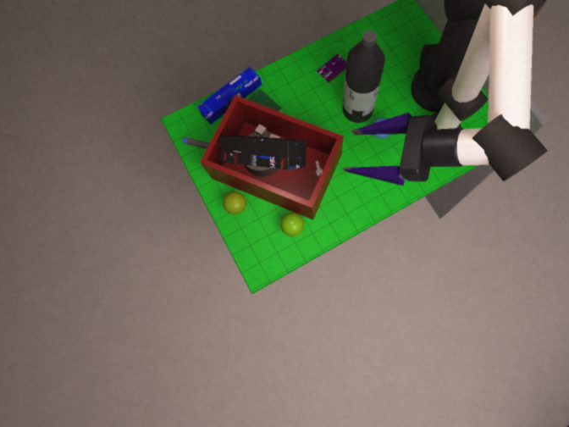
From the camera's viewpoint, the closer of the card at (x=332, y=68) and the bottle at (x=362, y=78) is the bottle.
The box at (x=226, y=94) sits 119 centimeters from the camera.
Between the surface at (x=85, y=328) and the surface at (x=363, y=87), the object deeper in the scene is the surface at (x=85, y=328).
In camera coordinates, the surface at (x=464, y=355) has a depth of 179 centimeters.
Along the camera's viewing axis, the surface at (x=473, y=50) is 75 centimeters out.
